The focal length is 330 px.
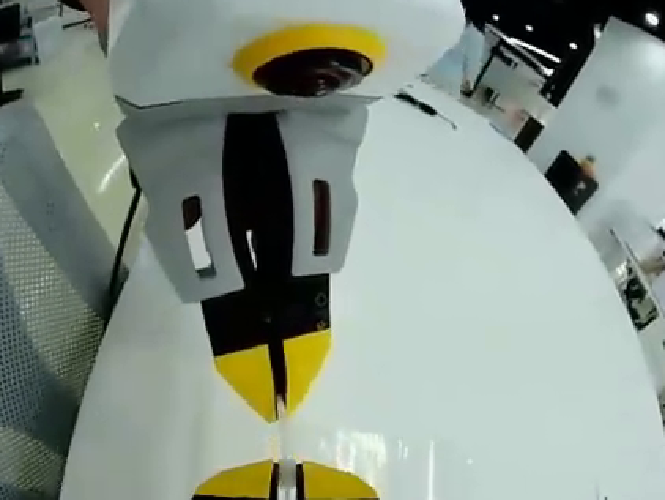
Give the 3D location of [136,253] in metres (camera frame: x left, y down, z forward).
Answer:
(0.164, -0.002, 0.247)

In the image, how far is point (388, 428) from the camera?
22.8cm

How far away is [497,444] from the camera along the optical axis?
0.254 m

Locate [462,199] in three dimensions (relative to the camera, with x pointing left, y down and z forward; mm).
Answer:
(-239, -97, 577)

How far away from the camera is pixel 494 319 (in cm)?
37.7

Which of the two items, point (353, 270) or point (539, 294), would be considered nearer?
point (353, 270)

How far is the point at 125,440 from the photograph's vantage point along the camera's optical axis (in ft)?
0.489

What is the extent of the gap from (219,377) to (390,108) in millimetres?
800

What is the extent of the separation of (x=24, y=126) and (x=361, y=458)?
32.3cm

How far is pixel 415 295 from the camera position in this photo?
1.124 ft

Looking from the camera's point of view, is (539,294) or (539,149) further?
(539,149)

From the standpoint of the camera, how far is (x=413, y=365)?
0.915 feet

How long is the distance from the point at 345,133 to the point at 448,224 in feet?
1.322

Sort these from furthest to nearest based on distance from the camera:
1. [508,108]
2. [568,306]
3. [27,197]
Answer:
[508,108] > [568,306] > [27,197]

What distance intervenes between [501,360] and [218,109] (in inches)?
14.69

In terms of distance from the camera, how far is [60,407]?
0.155 metres

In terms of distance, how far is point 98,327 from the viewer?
0.207 metres

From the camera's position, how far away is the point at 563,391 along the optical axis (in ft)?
1.147

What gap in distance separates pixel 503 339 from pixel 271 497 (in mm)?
367

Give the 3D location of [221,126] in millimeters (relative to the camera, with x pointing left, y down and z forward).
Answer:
(33, -39, 95)

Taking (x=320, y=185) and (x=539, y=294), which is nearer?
(x=320, y=185)

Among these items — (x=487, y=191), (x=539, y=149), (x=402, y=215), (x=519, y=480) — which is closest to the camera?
(x=519, y=480)

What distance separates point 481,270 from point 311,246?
384 mm
